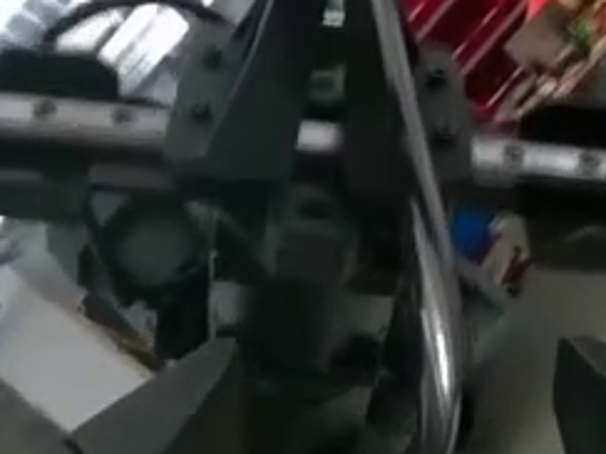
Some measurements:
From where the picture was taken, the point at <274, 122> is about eighteen centimetres away.
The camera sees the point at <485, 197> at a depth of twenty-one centimetres.
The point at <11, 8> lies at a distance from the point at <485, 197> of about four hundred thirty-one centimetres.
